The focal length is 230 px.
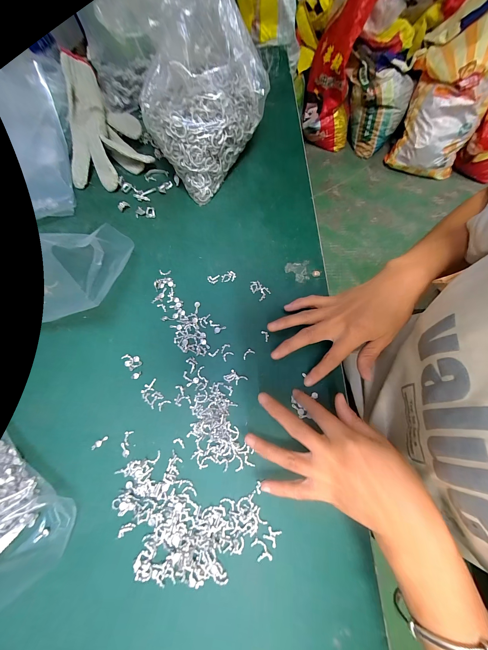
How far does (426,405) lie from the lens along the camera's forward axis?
195 mm

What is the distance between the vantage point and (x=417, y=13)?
1.09 metres

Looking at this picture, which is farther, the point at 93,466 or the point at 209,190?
the point at 209,190

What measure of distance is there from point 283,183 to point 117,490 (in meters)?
0.45

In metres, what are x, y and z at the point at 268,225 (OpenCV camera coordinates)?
(0.035, -0.141, 0.326)

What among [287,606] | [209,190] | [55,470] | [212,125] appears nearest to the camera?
[287,606]

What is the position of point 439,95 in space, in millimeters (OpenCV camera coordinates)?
(908, -1070, 1066)

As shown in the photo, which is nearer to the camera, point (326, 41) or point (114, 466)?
point (114, 466)

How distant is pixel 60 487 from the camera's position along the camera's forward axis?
9.51 inches

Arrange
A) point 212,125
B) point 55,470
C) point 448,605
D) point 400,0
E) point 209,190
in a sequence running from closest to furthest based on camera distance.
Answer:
point 448,605
point 55,470
point 212,125
point 209,190
point 400,0

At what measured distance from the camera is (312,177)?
1.32 m

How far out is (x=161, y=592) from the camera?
21.8 centimetres

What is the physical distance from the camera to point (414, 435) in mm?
213

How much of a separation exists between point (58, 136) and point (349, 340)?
0.49 metres

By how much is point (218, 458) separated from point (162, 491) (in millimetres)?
65

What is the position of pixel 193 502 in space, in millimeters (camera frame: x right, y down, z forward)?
(-53, 185, 239)

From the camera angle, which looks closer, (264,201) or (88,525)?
(88,525)

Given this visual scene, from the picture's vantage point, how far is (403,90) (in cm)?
113.7

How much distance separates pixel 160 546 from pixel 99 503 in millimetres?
76

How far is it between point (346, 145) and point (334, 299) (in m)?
1.60

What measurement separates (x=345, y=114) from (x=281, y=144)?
1.37m

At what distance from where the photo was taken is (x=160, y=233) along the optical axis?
327 millimetres

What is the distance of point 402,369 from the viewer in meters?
0.24
